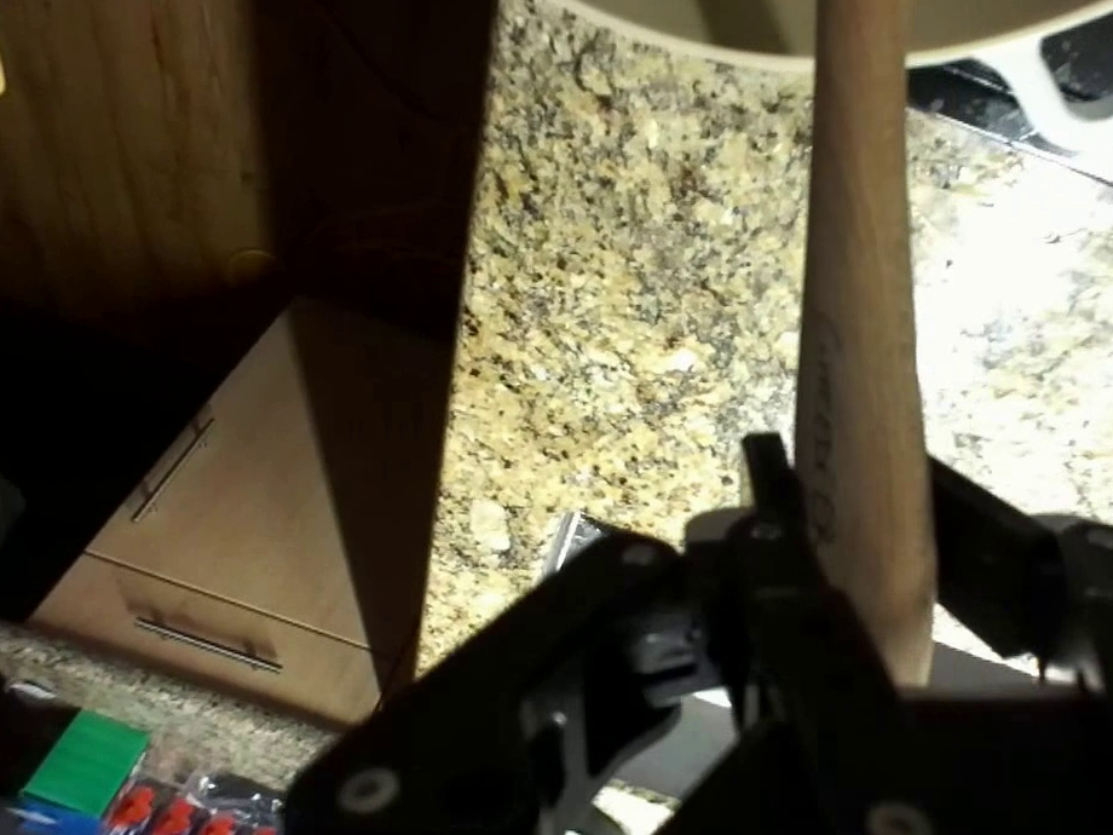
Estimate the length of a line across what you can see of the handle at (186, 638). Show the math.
Physical size ~ 20.7 cm
Opposite edges: (134, 621), (281, 670)
Size in the image = sqrt((281 - 134)**2 + (670 - 621)**2) = 155 px
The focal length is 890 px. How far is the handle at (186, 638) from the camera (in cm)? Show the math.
Distance = focal length * physical size / size in the image = 890 * 20.7 / 155 = 118.9 cm
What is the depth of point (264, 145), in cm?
151.6
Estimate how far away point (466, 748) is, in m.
0.09
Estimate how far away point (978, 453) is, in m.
0.51
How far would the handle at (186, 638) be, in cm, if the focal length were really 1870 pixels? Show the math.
Distance = focal length * physical size / size in the image = 1870 * 20.7 / 155 = 249.7 cm
